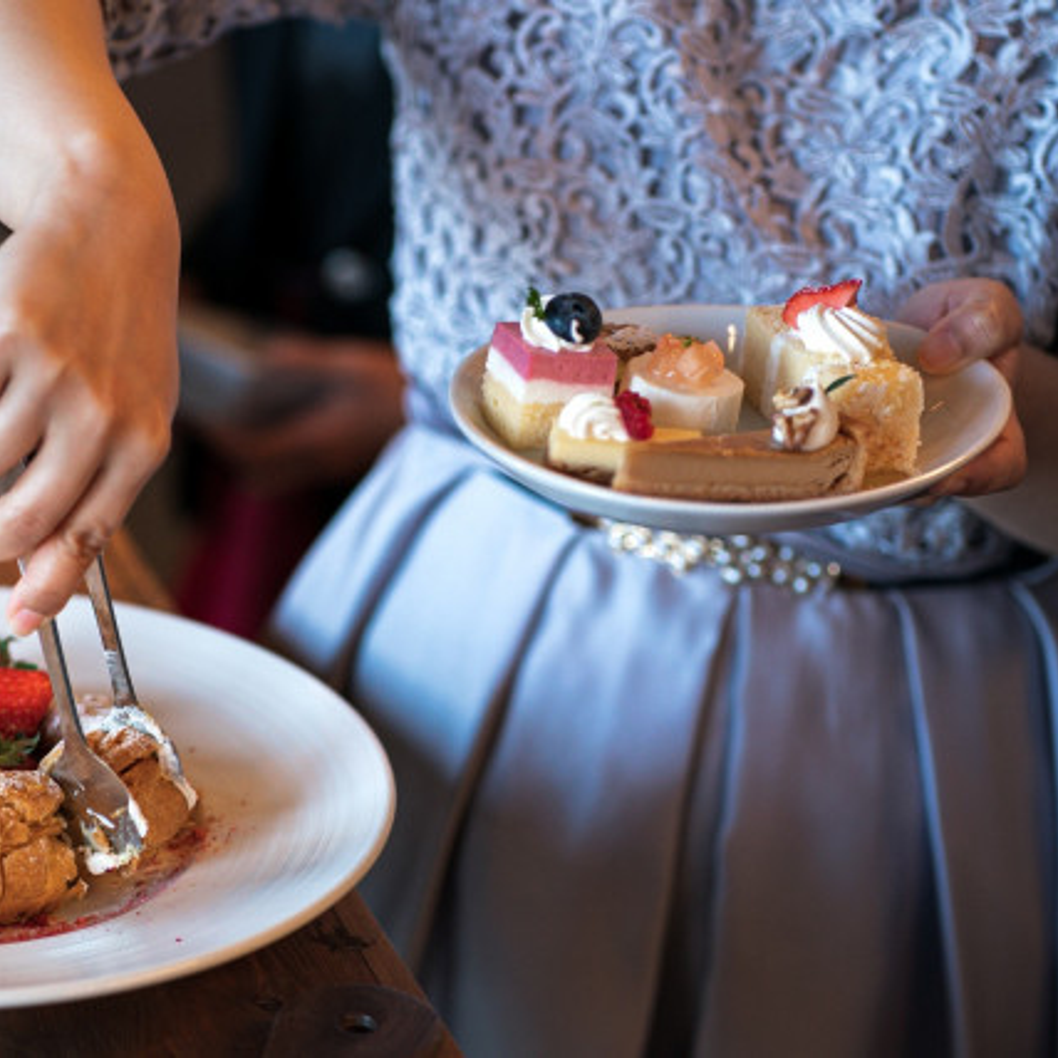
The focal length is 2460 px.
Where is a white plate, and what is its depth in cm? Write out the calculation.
Position in the image: (942, 439)
Edge pixels: (481, 449), (1007, 419)
Span in the image = √((1007 − 481)² + (449 − 419)²) = 527 px
Actual span ≈ 18.9 cm
Distance from the camera = focal length × actual span ÷ span in the image = 2460 × 18.9 ÷ 527 = 88.2 cm
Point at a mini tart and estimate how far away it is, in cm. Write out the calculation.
Position in the image: (739, 469)
Edge pixels: (613, 476), (863, 467)
Span in the image = √((863 − 613)² + (476 − 467)²) = 250 px
Actual span ≈ 8.6 cm
Distance from the camera = focal length × actual span ÷ span in the image = 2460 × 8.6 ÷ 250 = 84.6 cm
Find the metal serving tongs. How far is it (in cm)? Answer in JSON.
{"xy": [73, 756], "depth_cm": 88.4}
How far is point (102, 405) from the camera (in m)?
0.78
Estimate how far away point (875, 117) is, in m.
1.06
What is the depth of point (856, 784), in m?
1.11
